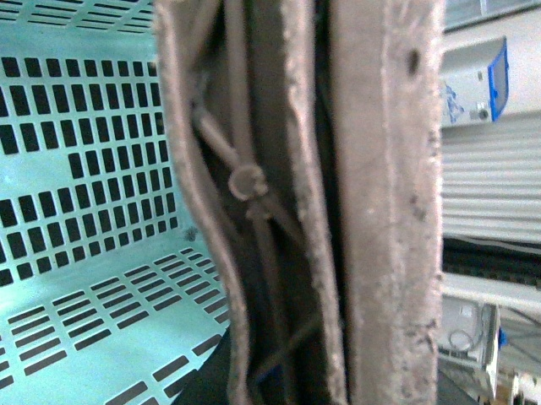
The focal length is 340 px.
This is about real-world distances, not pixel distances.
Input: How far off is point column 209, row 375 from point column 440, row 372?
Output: About 1.7 in
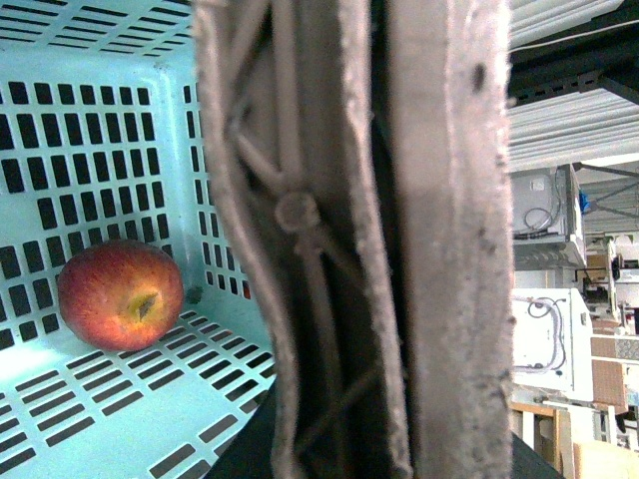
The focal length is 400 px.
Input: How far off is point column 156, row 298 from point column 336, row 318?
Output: About 8.6 in
